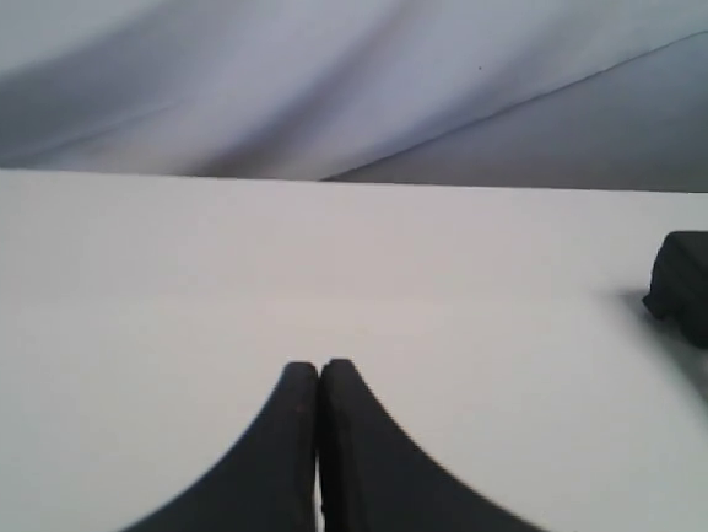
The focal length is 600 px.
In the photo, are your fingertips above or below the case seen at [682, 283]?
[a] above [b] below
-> [b]
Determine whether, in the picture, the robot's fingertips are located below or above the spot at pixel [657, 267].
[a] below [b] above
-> [a]
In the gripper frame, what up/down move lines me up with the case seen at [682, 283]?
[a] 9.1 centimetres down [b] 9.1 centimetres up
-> [a]
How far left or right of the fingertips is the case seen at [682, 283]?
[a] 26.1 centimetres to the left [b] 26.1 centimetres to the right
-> [b]
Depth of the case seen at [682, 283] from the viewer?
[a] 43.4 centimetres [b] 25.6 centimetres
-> [a]
